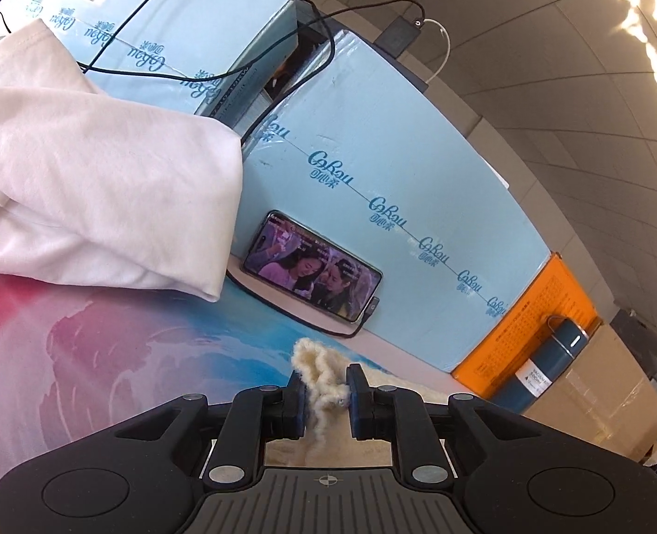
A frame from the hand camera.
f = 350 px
1. What distance is the spot at pixel (x=275, y=400) from the camera at?
1: 0.10m
2: 0.06m
1: 0.10m
2. distance camera the spot at pixel (x=617, y=217)
1: 3.28m
2: 6.42m
1: 3.28m
3. From this vantage point, how far off is the spot at pixel (x=496, y=101)?
1: 1.49m
2: 3.10m
2: 3.10m
